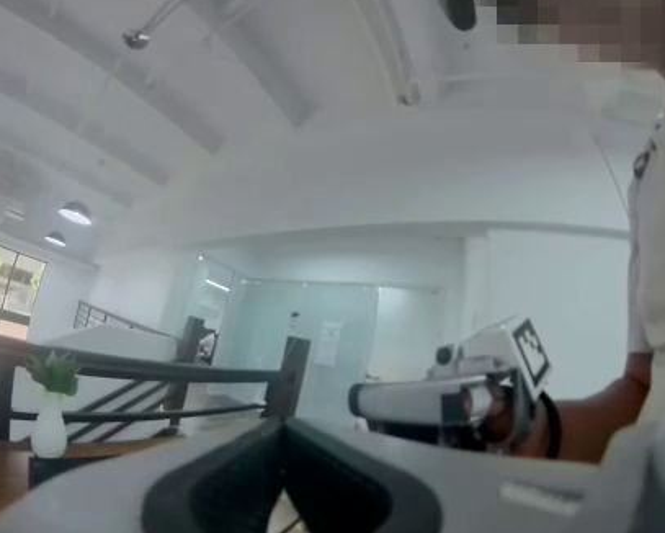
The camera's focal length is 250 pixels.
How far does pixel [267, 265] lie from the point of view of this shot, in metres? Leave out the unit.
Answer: 4.978
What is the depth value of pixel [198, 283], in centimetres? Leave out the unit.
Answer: 389.1
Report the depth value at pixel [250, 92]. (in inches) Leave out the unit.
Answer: 105.1
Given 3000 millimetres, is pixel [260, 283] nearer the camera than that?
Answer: no
